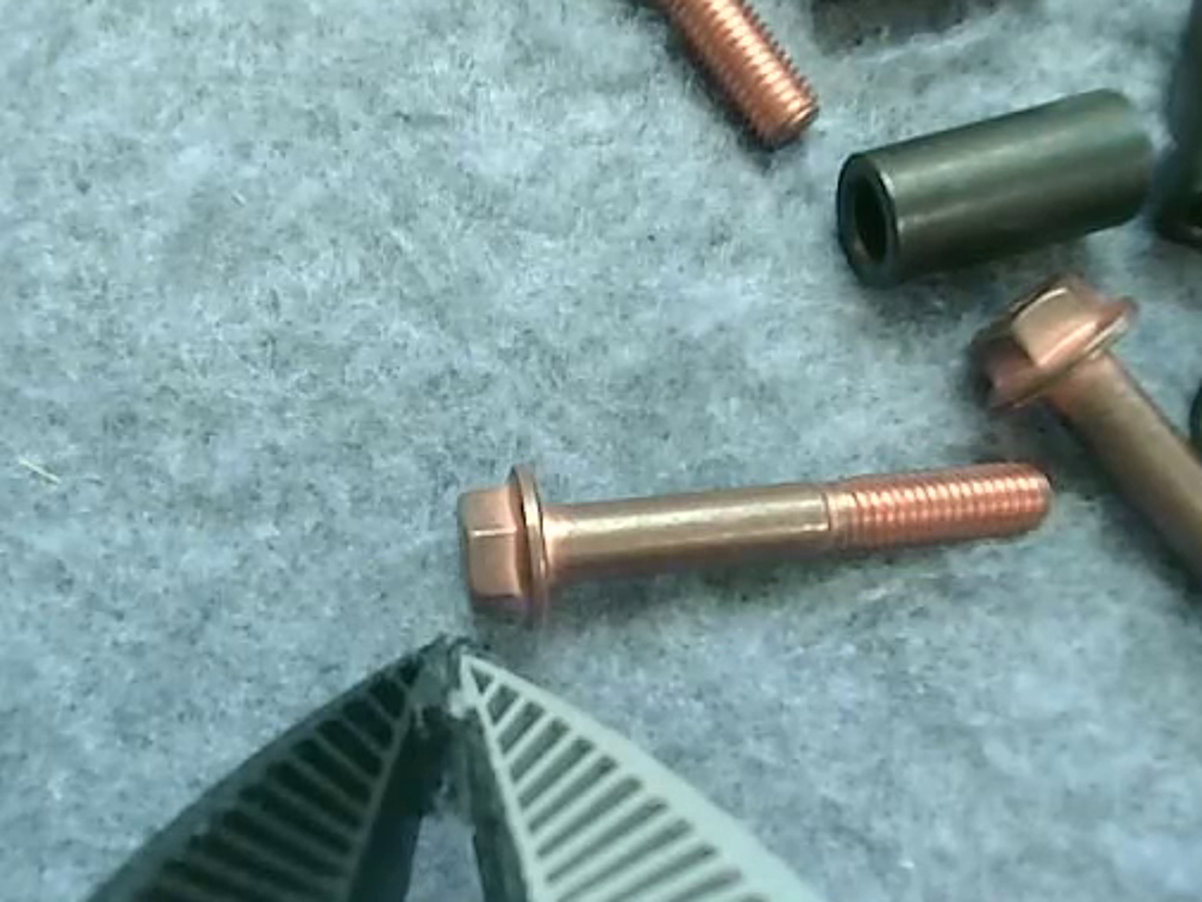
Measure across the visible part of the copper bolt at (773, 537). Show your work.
True size ≈ 7.1 cm
Edge pixels: (463, 539), (1008, 536)
Apparent size = √((1008 − 463)² + (539 − 536)²) = 545 px
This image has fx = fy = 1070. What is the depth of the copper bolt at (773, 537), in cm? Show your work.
Distance from the camera = focal length × true size ÷ apparent size = 1070 × 7.1 ÷ 545 = 13.9 cm
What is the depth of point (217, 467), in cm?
14.3
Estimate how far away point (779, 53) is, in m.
0.143
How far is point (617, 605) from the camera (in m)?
0.141
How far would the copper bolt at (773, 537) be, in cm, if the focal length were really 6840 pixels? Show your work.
Distance from the camera = focal length × true size ÷ apparent size = 6840 × 7.1 ÷ 545 = 89.1 cm
